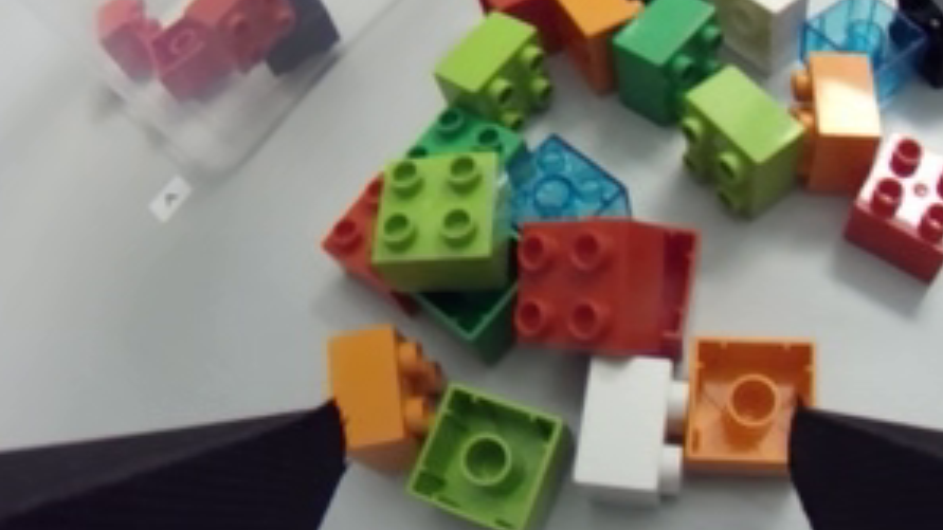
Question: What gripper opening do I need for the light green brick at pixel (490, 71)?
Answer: roughly 1.3 in

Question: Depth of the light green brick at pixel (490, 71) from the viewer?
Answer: roughly 8.6 in

